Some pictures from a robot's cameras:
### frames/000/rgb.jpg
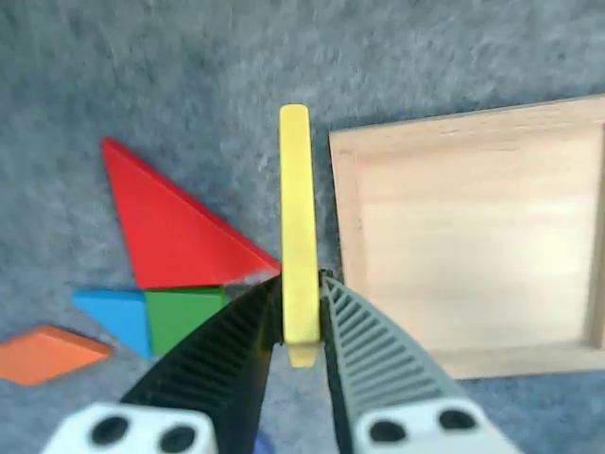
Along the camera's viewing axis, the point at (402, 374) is 8.7 cm out.
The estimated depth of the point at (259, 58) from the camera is 16.6 cm.
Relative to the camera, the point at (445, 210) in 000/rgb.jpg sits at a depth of 17.8 cm.
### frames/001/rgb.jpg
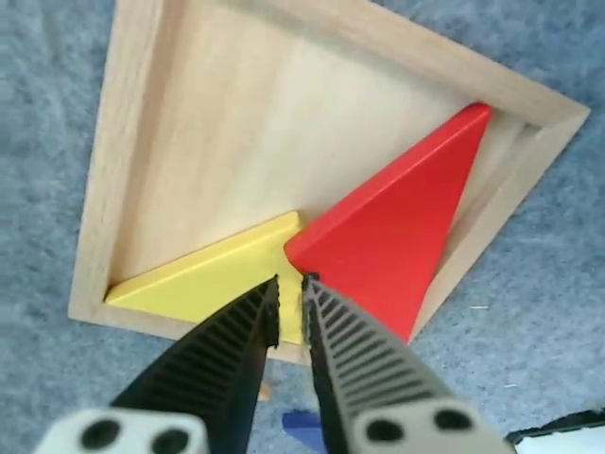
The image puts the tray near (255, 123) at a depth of 11.8 cm.
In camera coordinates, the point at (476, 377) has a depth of 19.1 cm.
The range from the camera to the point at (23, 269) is 14.2 cm.
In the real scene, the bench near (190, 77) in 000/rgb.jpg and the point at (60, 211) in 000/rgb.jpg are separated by 8.5 cm, point to point.
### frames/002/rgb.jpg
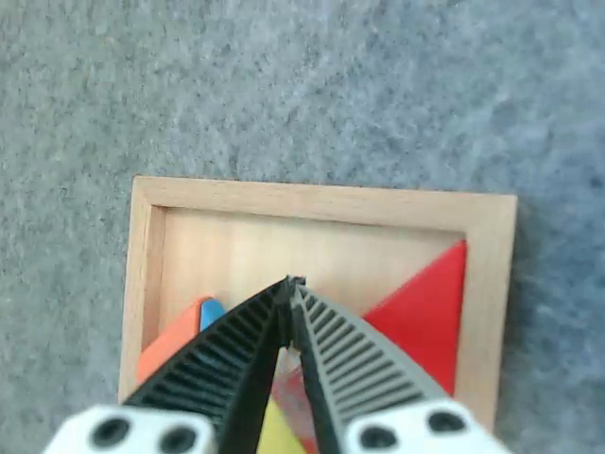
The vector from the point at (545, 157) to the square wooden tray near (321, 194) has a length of 5.7 cm.
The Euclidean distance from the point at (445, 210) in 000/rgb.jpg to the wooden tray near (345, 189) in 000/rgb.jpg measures 4.3 cm.
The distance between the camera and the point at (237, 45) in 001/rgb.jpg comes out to 10.7 cm.
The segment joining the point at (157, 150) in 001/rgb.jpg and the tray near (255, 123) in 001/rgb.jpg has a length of 2.9 cm.
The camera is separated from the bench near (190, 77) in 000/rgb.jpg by 17.0 cm.
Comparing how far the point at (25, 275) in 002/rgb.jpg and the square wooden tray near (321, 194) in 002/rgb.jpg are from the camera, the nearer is the square wooden tray near (321, 194) in 002/rgb.jpg.
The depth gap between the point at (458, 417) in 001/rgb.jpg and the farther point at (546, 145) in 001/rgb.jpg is 4.7 cm.
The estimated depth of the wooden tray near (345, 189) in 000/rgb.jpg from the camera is 17.2 cm.
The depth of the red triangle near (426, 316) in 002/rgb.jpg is 10.4 cm.
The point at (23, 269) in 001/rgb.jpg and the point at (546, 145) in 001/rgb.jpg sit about 16.6 cm from each other.
